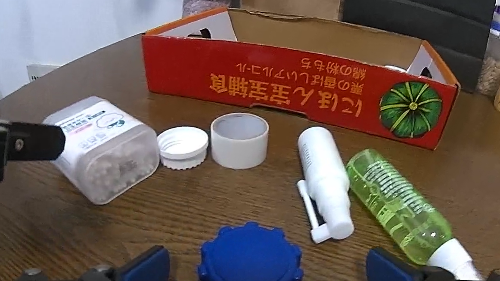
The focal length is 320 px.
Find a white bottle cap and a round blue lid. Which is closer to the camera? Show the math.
White bottle cap: at (183, 145), depth: about 23.5 cm
Round blue lid: at (250, 272), depth: about 14.5 cm
Compare the depths: 14.5 < 23.5
Closer: round blue lid
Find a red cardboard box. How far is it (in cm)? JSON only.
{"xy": [329, 72], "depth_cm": 27.7}
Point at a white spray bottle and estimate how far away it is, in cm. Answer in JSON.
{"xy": [324, 184], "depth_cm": 20.0}
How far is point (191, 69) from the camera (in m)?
0.317
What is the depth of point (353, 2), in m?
0.466
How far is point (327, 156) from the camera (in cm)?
21.5
